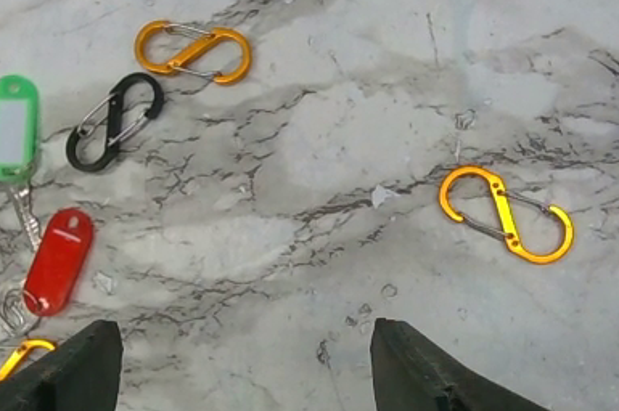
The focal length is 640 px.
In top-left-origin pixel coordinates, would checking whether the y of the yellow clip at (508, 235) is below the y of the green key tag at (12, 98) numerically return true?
no

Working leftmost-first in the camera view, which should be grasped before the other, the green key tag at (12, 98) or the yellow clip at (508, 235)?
the green key tag

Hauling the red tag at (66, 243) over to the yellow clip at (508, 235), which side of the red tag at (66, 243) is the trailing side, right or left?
left

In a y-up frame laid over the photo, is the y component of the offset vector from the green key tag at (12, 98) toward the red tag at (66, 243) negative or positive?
negative

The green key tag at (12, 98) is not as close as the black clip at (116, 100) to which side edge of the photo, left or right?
right

